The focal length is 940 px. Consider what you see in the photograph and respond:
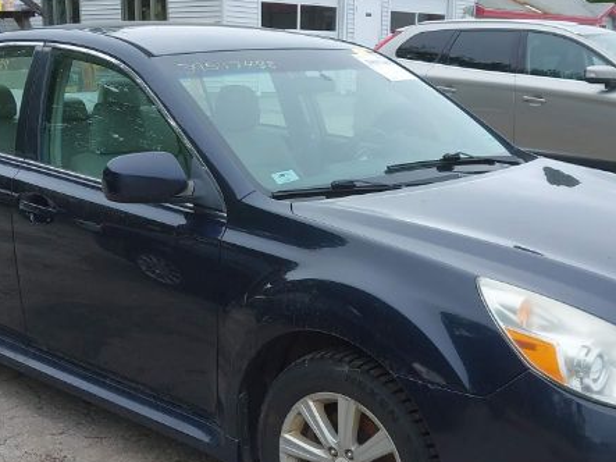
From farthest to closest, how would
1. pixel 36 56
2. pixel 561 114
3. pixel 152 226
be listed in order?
pixel 561 114 → pixel 36 56 → pixel 152 226

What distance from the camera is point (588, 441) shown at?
2.34m

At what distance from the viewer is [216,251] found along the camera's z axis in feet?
10.3

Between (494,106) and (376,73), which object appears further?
(494,106)

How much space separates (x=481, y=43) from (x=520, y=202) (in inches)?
256

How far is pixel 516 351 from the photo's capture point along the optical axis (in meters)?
2.47

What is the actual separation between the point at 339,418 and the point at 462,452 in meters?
0.44

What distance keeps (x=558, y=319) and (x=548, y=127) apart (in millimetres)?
6603

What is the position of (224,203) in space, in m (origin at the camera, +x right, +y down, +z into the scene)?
(-0.28, -0.09, 3.16)

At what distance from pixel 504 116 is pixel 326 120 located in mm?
5655

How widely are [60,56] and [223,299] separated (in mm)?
1428

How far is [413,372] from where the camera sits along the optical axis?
8.49 ft

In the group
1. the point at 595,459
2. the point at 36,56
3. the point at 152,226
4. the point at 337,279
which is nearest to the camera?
the point at 595,459

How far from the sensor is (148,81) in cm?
350

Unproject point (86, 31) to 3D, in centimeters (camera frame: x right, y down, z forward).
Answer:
(-92, -83, 399)

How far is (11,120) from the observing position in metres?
4.04

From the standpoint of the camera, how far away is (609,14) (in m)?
41.5

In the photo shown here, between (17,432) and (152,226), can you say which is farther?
(17,432)

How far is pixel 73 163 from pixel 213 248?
3.06ft

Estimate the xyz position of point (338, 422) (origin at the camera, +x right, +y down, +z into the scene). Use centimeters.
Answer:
(9, 58, 283)

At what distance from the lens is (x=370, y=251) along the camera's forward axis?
9.24ft

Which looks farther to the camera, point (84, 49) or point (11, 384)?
point (11, 384)

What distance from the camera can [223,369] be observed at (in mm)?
3136
